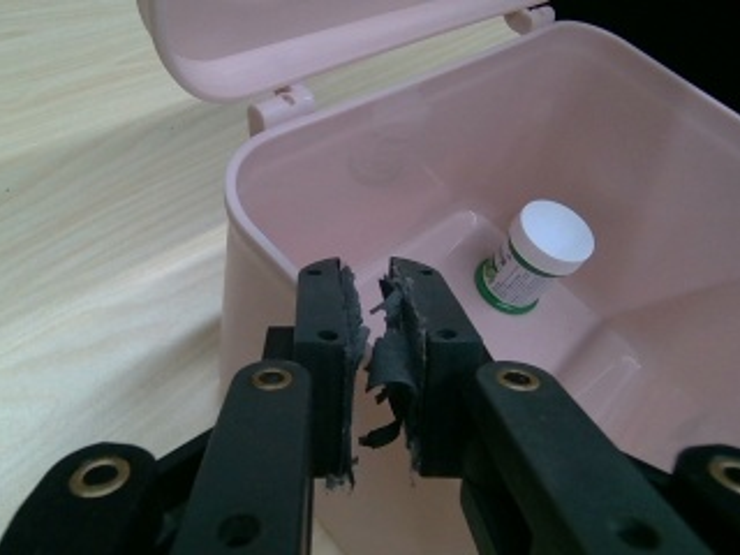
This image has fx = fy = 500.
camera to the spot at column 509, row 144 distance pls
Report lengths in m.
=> Somewhere near 0.286 m.
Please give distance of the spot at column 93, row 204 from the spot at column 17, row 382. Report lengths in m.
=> Around 0.103 m, point to point.
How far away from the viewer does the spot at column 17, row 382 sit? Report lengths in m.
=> The camera is 0.196 m from the spot at column 17, row 382.
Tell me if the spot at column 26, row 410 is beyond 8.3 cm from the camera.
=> Yes.
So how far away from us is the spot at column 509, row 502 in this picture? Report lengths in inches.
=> It's roughly 2.8 in from the lens.
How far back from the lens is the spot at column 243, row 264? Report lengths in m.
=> The spot at column 243, row 264 sits about 0.115 m away.
